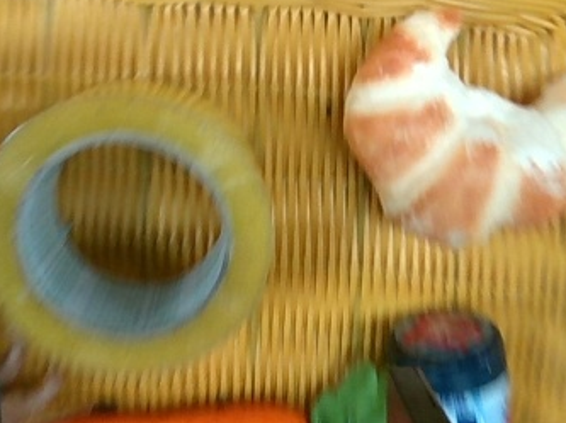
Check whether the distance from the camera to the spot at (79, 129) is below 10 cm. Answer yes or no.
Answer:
No
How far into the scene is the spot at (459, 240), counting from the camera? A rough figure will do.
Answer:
26 cm
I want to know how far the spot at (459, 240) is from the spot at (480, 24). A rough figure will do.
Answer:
9 cm
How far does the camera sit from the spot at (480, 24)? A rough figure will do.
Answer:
27 cm
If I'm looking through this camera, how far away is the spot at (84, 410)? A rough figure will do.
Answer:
31 cm
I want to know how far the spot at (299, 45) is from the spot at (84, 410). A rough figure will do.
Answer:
19 cm
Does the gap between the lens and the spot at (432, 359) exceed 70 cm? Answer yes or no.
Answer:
No
